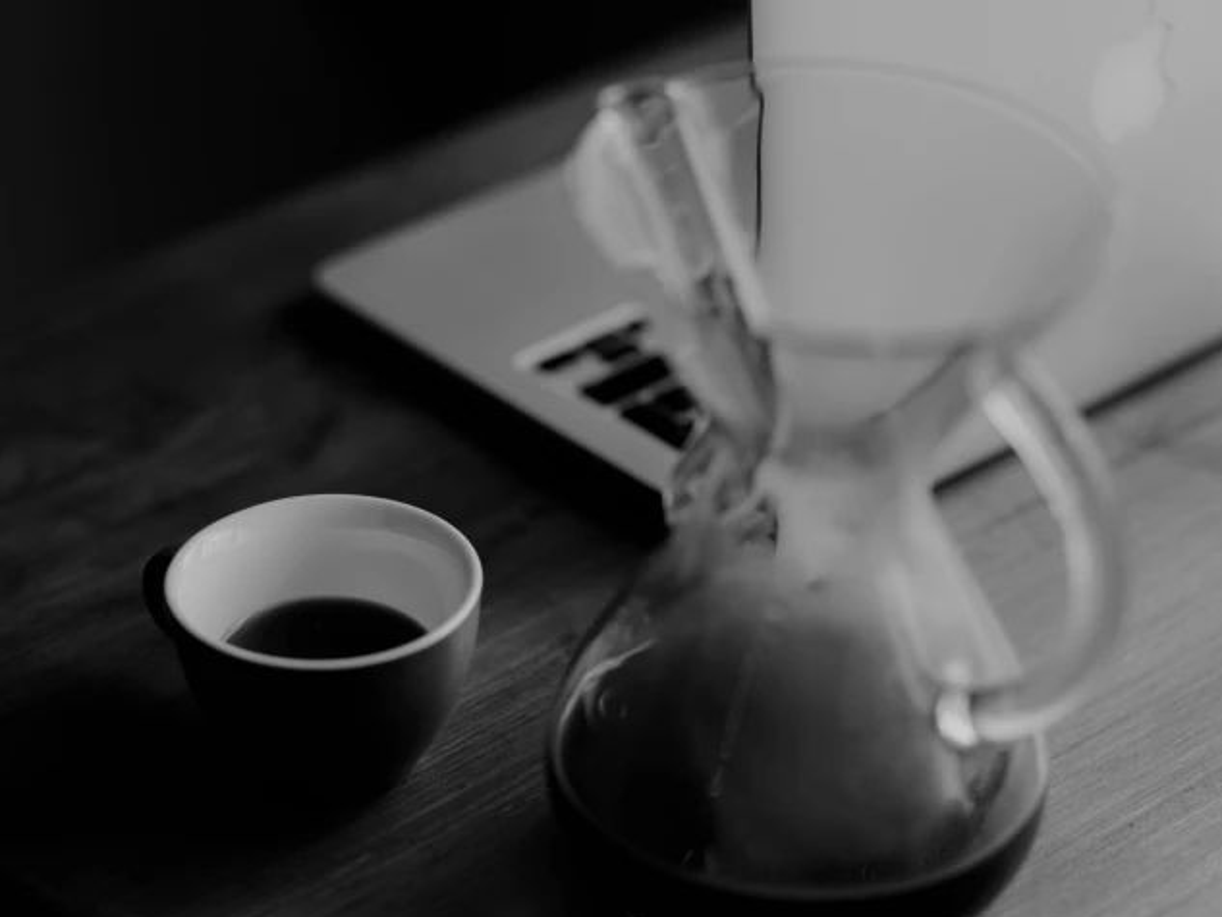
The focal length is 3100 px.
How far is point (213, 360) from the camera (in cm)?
107.2
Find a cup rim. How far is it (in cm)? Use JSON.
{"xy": [350, 661], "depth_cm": 79.3}
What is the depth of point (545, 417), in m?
0.997
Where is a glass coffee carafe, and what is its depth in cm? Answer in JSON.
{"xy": [819, 518], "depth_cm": 73.2}
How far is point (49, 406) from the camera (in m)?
1.045
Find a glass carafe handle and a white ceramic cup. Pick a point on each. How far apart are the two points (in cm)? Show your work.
Glass carafe handle: pixel (1085, 556), depth ≈ 69.3 cm
White ceramic cup: pixel (325, 692), depth ≈ 79.3 cm
Difference in the image plane ≈ 18.2 cm
Depth difference = 79.3 - 69.3 = 10.0 cm
Total distance = sqrt(difference in the image plane^2 + depth difference^2) = sqrt(18.2^2 + 10.0^2) = 20.8 cm
